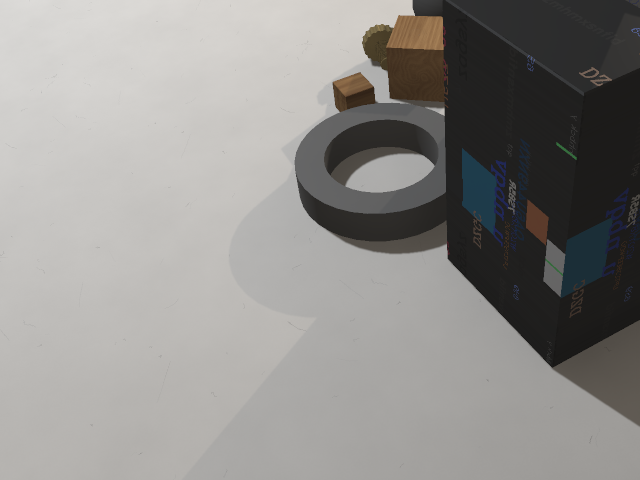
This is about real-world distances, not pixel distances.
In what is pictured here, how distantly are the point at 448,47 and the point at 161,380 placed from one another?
0.240 m

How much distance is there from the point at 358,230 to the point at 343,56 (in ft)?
0.708

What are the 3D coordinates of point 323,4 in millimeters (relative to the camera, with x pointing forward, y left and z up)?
(768, -3, 210)

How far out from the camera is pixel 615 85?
345 millimetres

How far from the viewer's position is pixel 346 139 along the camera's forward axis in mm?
599

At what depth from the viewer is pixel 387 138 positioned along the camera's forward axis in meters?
0.608

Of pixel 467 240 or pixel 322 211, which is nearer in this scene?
pixel 467 240

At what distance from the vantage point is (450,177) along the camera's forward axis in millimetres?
477

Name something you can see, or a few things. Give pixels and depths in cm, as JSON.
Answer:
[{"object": "block", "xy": [353, 92], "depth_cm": 62.6}, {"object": "cube", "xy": [416, 59], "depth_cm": 62.4}]

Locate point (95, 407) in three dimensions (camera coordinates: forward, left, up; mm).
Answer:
(479, 125, -93)

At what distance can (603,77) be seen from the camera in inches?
13.58

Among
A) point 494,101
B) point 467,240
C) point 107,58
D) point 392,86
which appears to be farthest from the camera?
point 107,58

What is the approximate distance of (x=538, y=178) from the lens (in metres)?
0.394

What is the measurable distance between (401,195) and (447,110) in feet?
0.330

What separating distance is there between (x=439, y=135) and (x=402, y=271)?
0.107m

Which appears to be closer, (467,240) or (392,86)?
(467,240)

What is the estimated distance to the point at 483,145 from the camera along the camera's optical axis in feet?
1.405

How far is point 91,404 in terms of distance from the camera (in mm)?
481
